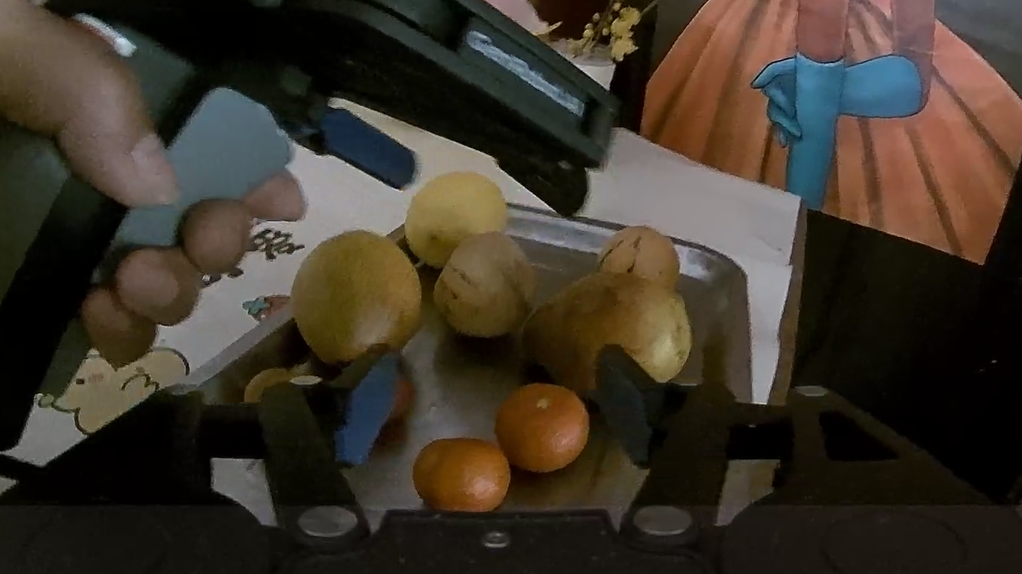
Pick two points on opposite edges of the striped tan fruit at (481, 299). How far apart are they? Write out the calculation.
Real span ≈ 4.7 cm
Edges: (461, 335), (514, 241)
Span in the image = √((514 − 461)² + (335 − 241)²) = 108 px
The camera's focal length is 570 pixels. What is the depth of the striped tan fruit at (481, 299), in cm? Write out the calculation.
Depth = focal length × real span / span in the image = 570 × 4.7 / 108 = 24.8 cm
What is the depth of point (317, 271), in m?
0.23
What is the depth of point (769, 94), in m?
0.73
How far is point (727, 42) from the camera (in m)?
0.74
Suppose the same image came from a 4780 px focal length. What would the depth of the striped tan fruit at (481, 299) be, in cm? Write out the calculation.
Depth = focal length × real span / span in the image = 4780 × 4.7 / 108 = 208.0 cm
